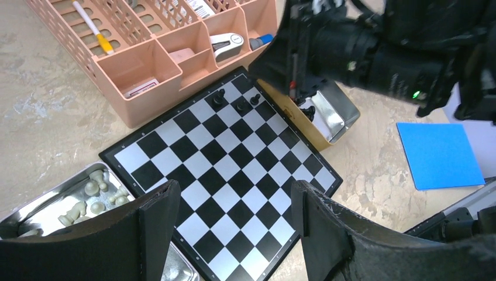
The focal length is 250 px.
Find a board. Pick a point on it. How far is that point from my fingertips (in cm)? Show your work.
Where the fingertips would meet: at (238, 185), depth ≈ 14.8 cm
Board: at (234, 153), depth ≈ 39.8 cm
Ahead = object depth − fingertip depth = 39.8 − 14.8 = 25.0 cm
Right of the fingertips ≈ -1.9 cm
Down from the fingertips ≈ -0.8 cm
Distance = √(ahead² + right² + down²) = √(25.0² + (-1.9)² + (-0.8)²) = 25.1 cm
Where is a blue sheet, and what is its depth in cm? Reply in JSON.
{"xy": [445, 168], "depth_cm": 59.4}
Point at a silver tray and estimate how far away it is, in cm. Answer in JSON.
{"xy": [37, 216], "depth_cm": 29.0}
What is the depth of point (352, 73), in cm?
21.6
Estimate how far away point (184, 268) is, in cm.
32.4
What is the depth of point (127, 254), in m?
0.084
